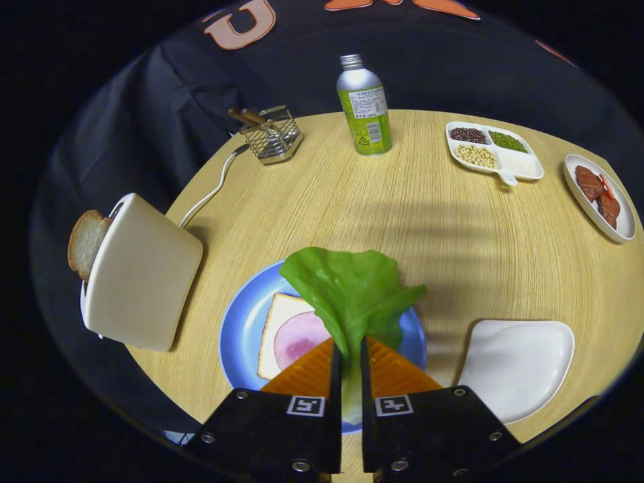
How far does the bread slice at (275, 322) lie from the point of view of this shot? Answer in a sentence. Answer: The distance between the lens and the bread slice at (275, 322) is 19.9 centimetres.
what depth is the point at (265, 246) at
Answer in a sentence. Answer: The camera sees the point at (265, 246) at a depth of 30.1 centimetres.
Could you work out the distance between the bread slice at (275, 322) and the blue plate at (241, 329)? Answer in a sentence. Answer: The 3D distance between the bread slice at (275, 322) and the blue plate at (241, 329) comes to 5.1 centimetres.
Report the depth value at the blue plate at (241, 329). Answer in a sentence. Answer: The z-distance from the camera to the blue plate at (241, 329) is 21.6 centimetres.
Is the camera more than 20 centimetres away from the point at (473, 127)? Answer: yes
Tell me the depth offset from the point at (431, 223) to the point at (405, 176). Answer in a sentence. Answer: The point at (405, 176) sits deeper in the scene than the point at (431, 223), by 5.1 centimetres.
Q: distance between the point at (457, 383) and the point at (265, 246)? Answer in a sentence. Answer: From the point at (457, 383) to the point at (265, 246) it is 29.6 centimetres.
